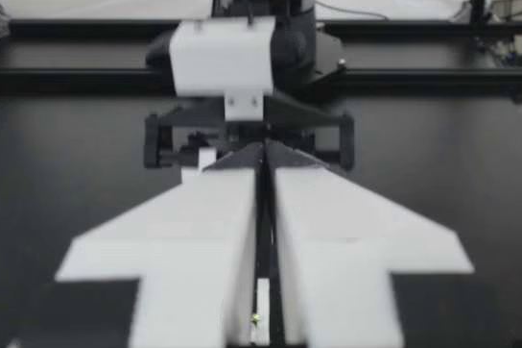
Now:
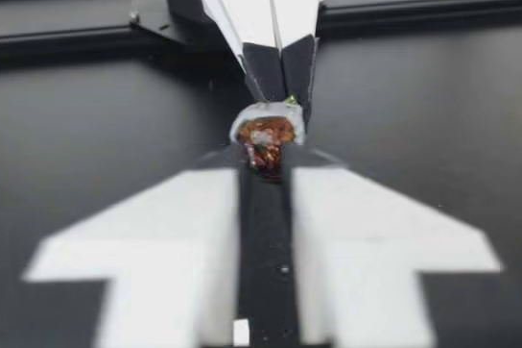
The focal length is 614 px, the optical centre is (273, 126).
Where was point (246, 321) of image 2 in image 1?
[271, 282]
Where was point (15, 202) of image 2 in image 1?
[100, 190]
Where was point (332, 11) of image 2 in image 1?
[351, 72]
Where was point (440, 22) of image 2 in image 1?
[438, 88]
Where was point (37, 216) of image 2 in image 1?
[117, 202]
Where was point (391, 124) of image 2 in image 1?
[390, 160]
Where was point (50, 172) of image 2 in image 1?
[126, 172]
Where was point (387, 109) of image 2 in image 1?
[388, 149]
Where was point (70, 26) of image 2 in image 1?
[140, 68]
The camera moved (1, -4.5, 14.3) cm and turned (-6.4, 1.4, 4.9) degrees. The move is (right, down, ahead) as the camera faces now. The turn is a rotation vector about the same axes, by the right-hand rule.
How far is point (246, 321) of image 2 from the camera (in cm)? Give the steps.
In image 1: (271, 282)
Lens distortion: small
Corrected for the turn = (271, 282) rotated by (6.4, -1.4, -4.9) degrees = (266, 211)
Shift in y = 211 - 321 = -110 px
Pixels from centre = 211 - 126 = 85 px
Depth = (focal length * move down - pixels from centre * move ahead) / shift = (614 * (-4.5) - 85 * 14.3) / (-110) = (-2763 - 1215.5) / (-110) = -3978.5 / (-110) = 36.2 cm
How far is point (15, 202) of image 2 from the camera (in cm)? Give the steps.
In image 1: (100, 190)
Lens distortion: small
Corrected for the turn = (100, 190) rotated by (6.4, -1.4, -4.9) degrees = (88, 137)
Shift in x = 88 - 15 = 73 px
Pixels from centre = 88 - 273 = -185 px
Depth = (focal length * move right - pixels from centre * move ahead) / shift = (614 * 1 - (-185) * 14.3) / 73 = (614 - (-2645.5)) / 73 = 3259.5 / 73 = 44.7 cm
